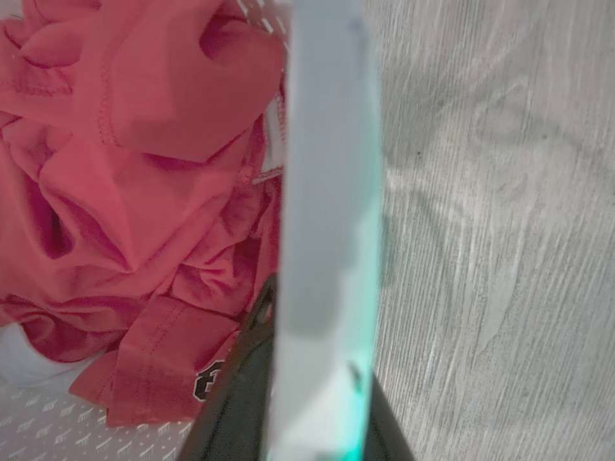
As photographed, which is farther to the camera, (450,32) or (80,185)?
(450,32)

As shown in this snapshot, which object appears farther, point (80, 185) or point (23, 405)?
point (23, 405)

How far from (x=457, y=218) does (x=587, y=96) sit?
3.73 inches

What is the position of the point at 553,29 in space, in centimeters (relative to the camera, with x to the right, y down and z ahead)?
(13.4, -11.0, 17.0)

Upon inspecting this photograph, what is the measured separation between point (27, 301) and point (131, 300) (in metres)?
0.067

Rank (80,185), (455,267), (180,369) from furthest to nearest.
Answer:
(455,267), (180,369), (80,185)

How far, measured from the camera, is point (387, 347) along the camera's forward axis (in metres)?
0.213

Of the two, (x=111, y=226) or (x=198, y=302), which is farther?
(x=198, y=302)

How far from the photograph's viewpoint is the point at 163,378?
0.584 ft

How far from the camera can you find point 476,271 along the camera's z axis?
0.646 ft

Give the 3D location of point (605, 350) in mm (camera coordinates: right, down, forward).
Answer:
(184, 74, 195)

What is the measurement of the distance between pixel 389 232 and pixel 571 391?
155mm

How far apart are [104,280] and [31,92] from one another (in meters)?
0.103

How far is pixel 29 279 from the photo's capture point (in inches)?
6.65

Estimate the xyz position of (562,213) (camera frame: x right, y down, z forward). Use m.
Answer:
(0.148, -0.010, 0.185)

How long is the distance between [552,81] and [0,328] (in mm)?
370

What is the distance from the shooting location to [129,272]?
0.168 m

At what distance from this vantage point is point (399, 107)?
0.187 meters

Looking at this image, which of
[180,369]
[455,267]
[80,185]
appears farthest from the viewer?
[455,267]

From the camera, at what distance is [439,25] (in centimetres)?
17.7

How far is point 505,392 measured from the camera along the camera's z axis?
207 millimetres

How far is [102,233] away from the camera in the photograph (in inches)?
6.33

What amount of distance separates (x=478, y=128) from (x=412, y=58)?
0.182ft
